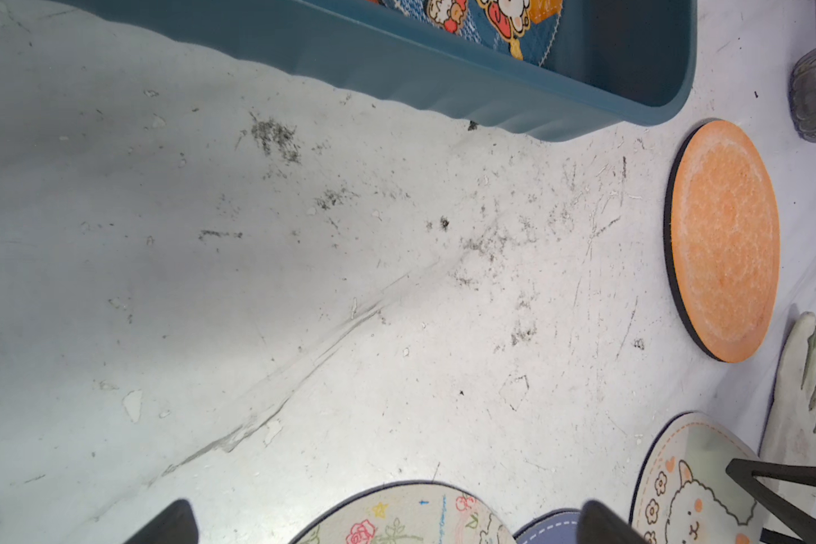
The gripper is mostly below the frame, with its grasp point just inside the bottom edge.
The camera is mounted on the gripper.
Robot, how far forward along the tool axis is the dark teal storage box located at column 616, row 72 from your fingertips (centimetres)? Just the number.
21.2
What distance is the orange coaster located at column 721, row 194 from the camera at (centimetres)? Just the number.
35.5
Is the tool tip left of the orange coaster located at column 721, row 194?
yes
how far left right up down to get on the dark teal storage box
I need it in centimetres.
14.0 to the right, 10.5 up
